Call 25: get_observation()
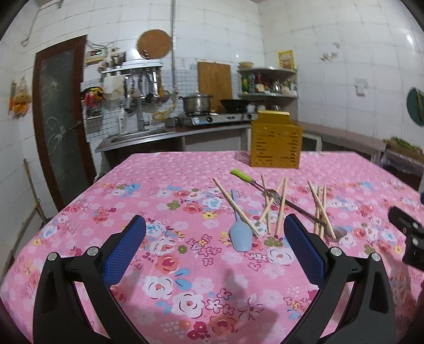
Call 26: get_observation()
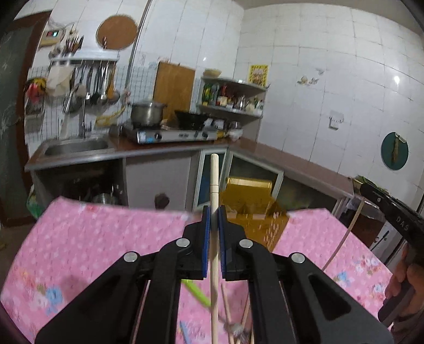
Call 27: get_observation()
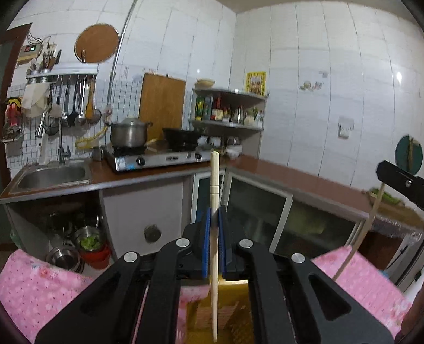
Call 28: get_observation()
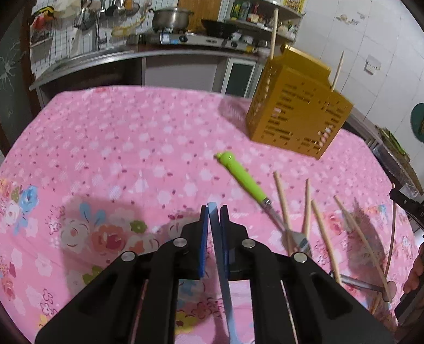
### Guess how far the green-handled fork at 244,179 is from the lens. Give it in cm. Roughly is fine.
19

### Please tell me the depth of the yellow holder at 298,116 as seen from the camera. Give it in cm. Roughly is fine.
22

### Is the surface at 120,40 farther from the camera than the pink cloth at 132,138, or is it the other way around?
surface at 120,40

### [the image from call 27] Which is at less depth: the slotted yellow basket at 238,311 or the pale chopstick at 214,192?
pale chopstick

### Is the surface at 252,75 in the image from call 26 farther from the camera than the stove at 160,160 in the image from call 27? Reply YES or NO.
YES

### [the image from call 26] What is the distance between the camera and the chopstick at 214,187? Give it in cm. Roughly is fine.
12

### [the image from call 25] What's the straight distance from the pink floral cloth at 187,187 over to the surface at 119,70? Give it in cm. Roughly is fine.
144

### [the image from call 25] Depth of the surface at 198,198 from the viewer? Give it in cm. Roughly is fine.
34

